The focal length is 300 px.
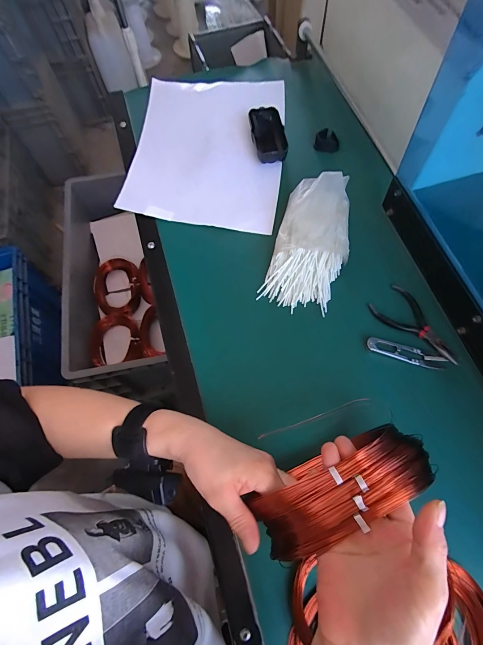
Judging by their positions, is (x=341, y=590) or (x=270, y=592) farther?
(x=270, y=592)

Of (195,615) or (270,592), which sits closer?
(195,615)

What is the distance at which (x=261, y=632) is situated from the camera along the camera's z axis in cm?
24.3

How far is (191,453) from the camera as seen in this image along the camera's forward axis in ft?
0.810

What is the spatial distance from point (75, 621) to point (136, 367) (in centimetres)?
52.6

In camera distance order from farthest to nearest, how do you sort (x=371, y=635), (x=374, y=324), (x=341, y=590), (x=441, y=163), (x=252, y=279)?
(x=441, y=163) > (x=252, y=279) > (x=374, y=324) > (x=341, y=590) > (x=371, y=635)

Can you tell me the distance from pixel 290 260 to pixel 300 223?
5.6cm

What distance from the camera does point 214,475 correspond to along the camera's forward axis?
0.231 metres

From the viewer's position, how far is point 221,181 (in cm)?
53.9

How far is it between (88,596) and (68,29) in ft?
8.225

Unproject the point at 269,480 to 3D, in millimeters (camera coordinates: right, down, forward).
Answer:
(24, 135, 228)

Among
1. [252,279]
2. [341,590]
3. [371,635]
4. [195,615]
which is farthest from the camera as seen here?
[252,279]

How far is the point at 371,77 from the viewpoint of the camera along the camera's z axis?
624mm

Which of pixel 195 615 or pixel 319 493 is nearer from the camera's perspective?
pixel 319 493

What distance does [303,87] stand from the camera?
2.234 feet

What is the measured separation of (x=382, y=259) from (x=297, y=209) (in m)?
0.145

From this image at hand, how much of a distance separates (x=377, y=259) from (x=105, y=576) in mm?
475

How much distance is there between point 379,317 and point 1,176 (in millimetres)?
1594

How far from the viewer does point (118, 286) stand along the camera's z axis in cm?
92.1

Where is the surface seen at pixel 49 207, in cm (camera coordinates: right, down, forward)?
(-98.6, -56.3, 172.4)

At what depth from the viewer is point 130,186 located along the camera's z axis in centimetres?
53.3

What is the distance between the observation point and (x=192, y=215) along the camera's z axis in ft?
1.714

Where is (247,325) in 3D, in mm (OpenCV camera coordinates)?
(10, 11, 423)
